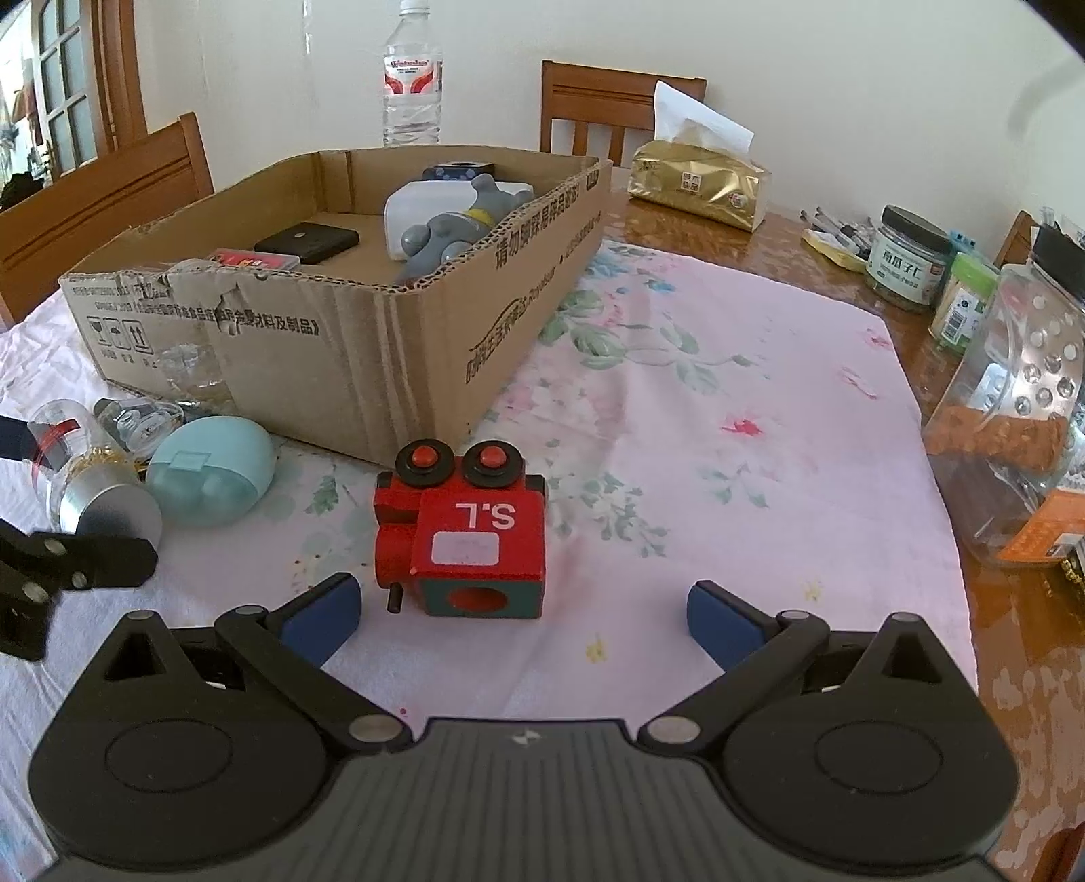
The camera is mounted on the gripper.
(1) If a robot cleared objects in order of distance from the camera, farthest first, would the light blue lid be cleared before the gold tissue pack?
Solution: No
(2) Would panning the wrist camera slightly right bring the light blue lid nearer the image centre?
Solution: No
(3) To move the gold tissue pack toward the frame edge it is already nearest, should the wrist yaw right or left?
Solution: Left
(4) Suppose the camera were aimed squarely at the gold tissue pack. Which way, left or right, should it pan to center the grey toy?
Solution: Left
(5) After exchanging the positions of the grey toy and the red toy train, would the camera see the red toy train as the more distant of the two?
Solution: Yes
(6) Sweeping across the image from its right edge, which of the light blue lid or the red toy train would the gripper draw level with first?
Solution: The red toy train
